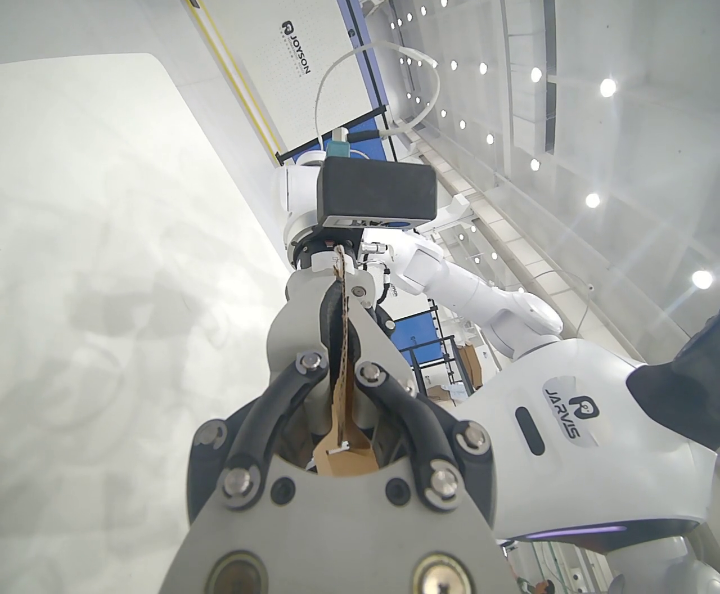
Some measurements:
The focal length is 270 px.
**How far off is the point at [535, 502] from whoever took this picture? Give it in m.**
0.3

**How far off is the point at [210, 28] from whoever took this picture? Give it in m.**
2.1

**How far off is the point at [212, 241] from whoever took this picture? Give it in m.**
0.5

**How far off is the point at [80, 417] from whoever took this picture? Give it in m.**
0.2

